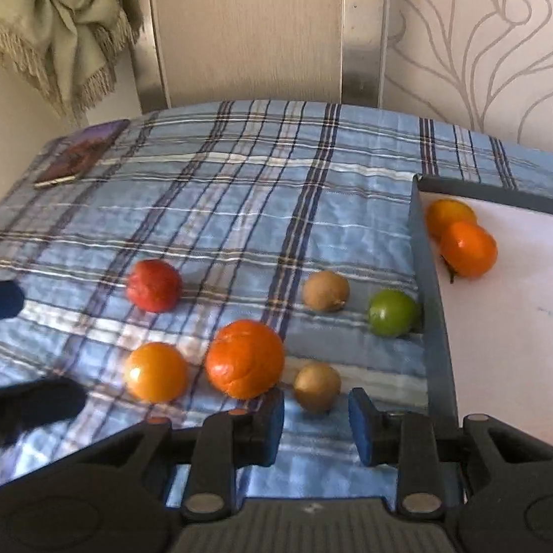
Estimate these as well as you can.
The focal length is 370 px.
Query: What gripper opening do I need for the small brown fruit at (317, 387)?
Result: 23 millimeters
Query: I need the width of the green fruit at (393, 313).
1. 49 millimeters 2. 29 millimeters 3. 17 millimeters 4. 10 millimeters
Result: 2
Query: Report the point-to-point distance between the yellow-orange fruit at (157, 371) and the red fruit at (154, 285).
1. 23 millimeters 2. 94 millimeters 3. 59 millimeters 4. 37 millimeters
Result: 3
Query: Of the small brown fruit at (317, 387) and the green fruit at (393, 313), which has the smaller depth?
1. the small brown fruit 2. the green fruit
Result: 1
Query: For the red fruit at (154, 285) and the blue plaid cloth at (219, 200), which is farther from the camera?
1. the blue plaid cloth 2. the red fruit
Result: 1
